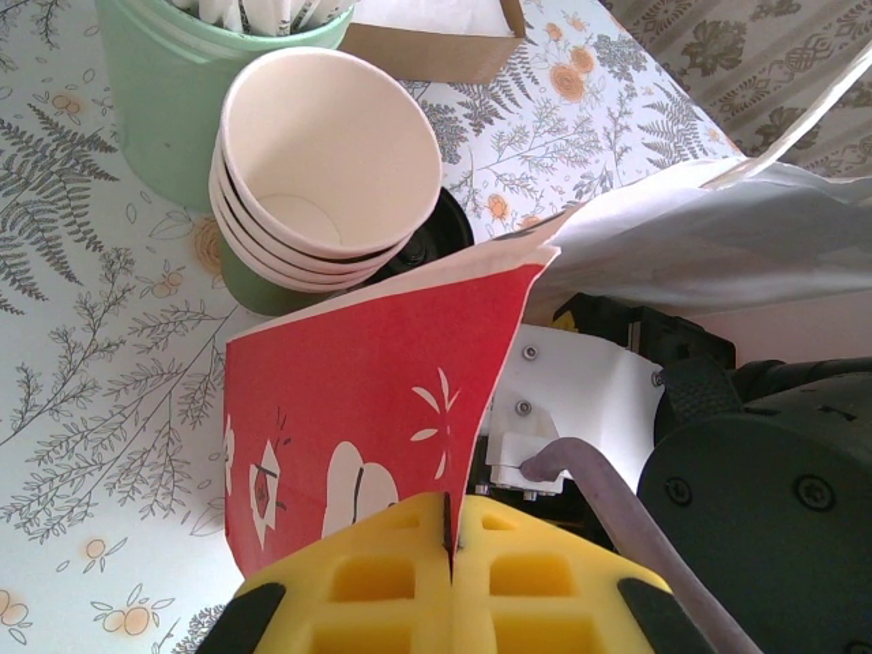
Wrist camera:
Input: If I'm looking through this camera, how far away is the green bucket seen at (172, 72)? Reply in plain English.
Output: The distance between the camera and the green bucket seen at (172, 72) comes out to 8.7 inches.
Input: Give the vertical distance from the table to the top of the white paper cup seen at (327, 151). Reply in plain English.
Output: The top of the white paper cup seen at (327, 151) is 6.2 inches above the table.
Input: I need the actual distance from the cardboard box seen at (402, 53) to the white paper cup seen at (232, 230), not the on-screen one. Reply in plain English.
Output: The segment joining the cardboard box seen at (402, 53) and the white paper cup seen at (232, 230) has a length of 9.7 inches.
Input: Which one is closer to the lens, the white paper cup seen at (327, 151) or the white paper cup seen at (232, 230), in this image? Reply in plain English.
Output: Of the white paper cup seen at (327, 151) and the white paper cup seen at (232, 230), the one in front from the camera's view is the white paper cup seen at (232, 230).
